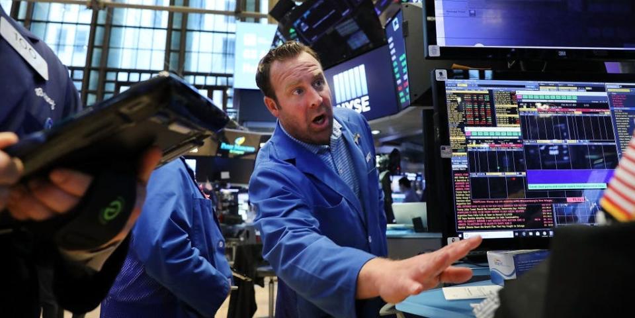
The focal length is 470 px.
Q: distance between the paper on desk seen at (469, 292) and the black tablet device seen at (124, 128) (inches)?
32.3
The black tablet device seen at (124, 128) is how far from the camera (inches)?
27.1
